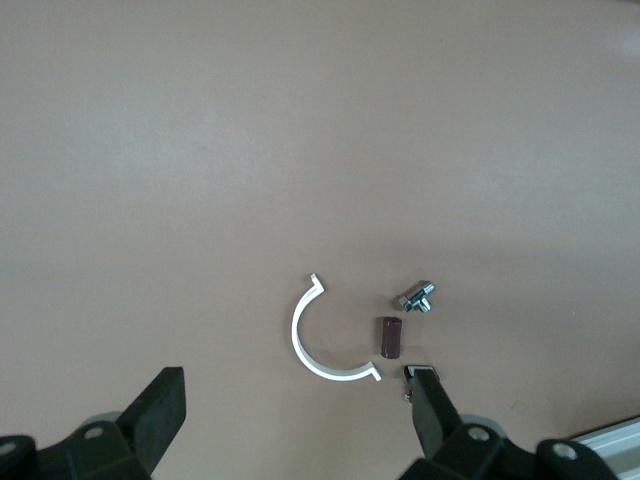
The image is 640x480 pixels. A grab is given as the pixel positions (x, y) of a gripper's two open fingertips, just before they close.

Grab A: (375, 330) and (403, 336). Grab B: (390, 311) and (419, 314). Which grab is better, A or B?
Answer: A

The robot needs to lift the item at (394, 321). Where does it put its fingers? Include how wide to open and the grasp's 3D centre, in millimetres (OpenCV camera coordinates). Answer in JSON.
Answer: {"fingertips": [[375, 334], [404, 336]], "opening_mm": 47, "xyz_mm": [107, 147, 624]}

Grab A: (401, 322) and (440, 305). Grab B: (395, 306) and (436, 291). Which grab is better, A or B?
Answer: B

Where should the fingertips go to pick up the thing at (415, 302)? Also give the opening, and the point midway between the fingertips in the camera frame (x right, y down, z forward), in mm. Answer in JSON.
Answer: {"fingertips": [[409, 283], [427, 313]], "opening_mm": 58, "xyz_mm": [153, 87, 620]}

